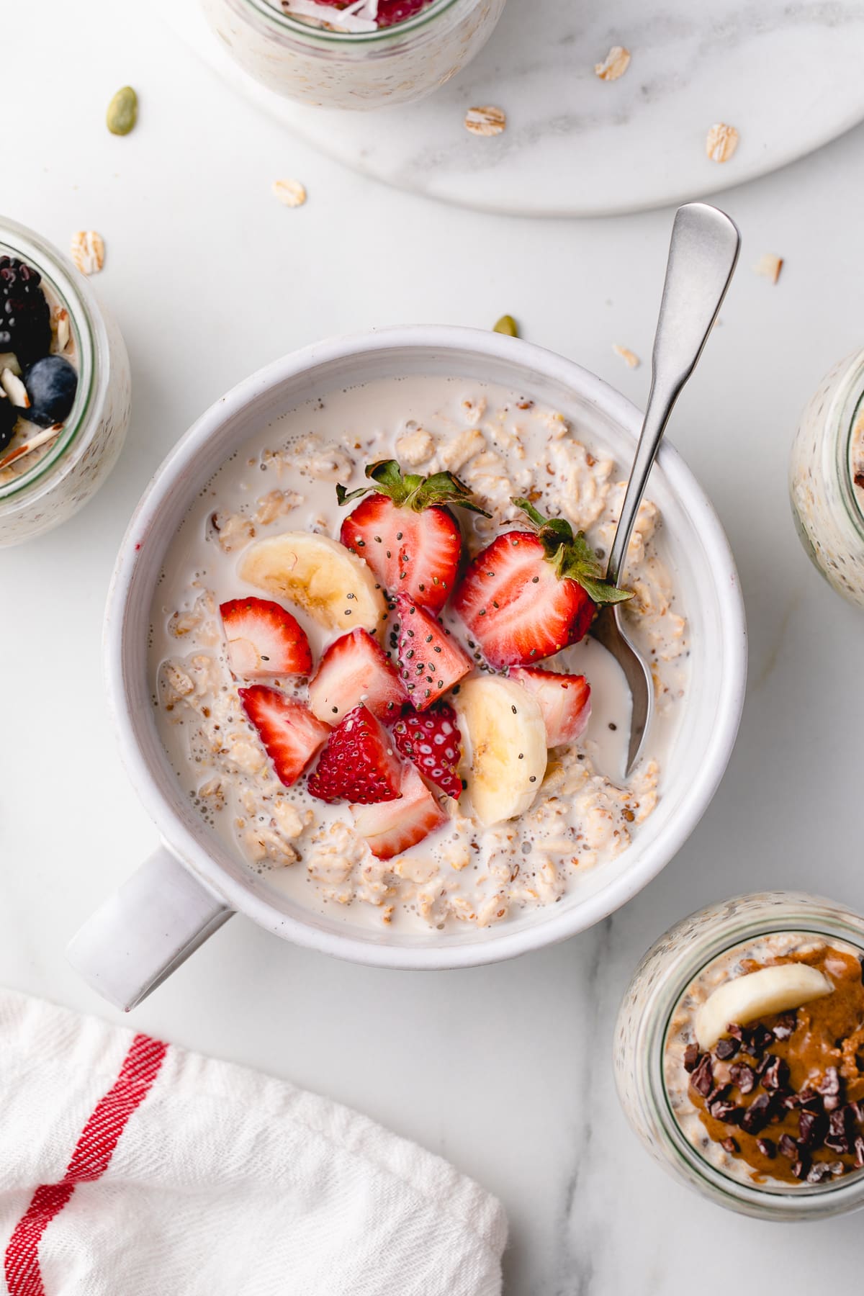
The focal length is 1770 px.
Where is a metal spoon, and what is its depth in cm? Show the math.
Position in the image: (671, 369)
Edges: (628, 774), (703, 202)
Span in pixels = √((703 − 628)² + (774 − 202)²) = 577 px
Physical span ≈ 13.6 cm
Depth = focal length × physical span ÷ span in pixels = 1770 × 13.6 ÷ 577 = 41.7 cm
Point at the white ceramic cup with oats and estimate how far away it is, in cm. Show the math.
Position in the image: (209, 861)
Edges: (79, 970), (670, 446)
Span in pixels = √((670 − 79)² + (970 − 446)²) = 790 px
Physical span ≈ 19.0 cm
Depth = focal length × physical span ÷ span in pixels = 1770 × 19.0 ÷ 790 = 42.6 cm
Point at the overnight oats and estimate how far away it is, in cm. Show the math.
Position in the image: (415, 654)
Edges: (376, 381), (453, 921)
Span in pixels = √((453 − 376)² + (921 − 381)²) = 545 px
Physical span ≈ 13.6 cm
Depth = focal length × physical span ÷ span in pixels = 1770 × 13.6 ÷ 545 = 44.2 cm
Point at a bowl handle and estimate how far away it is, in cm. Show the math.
Position in the image: (145, 931)
Edges: (88, 984), (199, 880)
Span in pixels = √((199 − 88)² + (984 − 880)²) = 152 px
Physical span ≈ 3.6 cm
Depth = focal length × physical span ÷ span in pixels = 1770 × 3.6 ÷ 152 = 41.9 cm
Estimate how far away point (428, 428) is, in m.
0.447
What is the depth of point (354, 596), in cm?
43.6
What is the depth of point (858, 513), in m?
0.419
